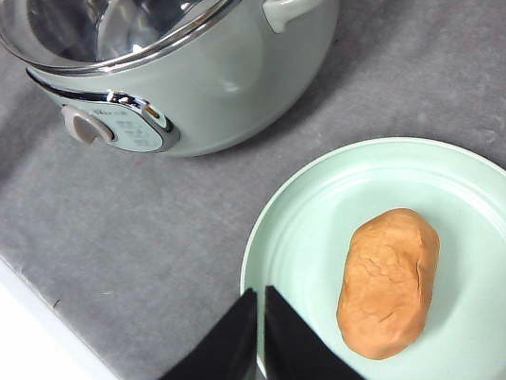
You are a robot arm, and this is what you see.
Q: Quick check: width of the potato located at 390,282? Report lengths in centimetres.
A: 5.0
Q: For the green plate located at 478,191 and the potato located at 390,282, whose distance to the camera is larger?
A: green plate
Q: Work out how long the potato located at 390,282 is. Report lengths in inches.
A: 3.5
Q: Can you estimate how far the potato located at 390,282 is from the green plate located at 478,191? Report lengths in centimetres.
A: 10.3
